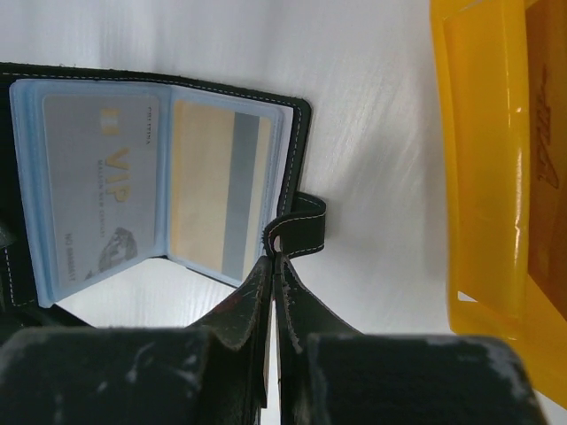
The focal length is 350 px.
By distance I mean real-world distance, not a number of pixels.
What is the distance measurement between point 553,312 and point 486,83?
0.069 m

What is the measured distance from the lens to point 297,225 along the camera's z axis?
152mm

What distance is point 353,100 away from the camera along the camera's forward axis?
0.476ft

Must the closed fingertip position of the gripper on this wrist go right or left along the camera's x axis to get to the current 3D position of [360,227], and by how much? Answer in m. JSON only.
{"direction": "right", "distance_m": 0.039}

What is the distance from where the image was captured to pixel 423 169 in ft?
0.467

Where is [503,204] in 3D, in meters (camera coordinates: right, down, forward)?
(0.063, -0.003, 0.098)

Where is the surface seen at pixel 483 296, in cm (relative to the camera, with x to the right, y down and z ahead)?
(6.5, 2.6, 11.2)

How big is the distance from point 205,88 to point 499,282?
14.4 centimetres

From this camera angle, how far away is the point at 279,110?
15.3 cm

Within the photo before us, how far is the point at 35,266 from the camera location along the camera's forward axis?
141 millimetres

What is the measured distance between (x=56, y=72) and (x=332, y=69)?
0.107 m

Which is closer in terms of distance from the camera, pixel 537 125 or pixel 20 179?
pixel 537 125

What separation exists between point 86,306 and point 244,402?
9.91 inches

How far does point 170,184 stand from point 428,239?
0.130 m

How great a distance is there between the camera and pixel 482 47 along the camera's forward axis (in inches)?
3.61

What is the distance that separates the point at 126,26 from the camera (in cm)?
17.6

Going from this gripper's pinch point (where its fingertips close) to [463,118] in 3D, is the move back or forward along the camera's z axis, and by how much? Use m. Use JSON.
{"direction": "back", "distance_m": 0.046}

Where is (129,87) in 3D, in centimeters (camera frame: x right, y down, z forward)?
(-6.7, -5.6, 15.0)

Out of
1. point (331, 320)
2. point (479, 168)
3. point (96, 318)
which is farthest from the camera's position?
point (96, 318)

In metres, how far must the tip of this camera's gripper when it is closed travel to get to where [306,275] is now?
0.035

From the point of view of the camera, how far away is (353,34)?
138 millimetres

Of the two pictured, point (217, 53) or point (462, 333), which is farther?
point (217, 53)

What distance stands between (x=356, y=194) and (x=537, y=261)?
0.235ft

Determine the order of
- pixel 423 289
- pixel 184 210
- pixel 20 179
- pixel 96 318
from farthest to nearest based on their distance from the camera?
pixel 96 318, pixel 184 210, pixel 423 289, pixel 20 179

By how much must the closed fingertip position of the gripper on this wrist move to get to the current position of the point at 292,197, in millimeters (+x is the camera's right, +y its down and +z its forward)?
(8, -28, 12)

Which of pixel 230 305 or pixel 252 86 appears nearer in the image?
pixel 230 305

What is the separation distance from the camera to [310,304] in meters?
0.093
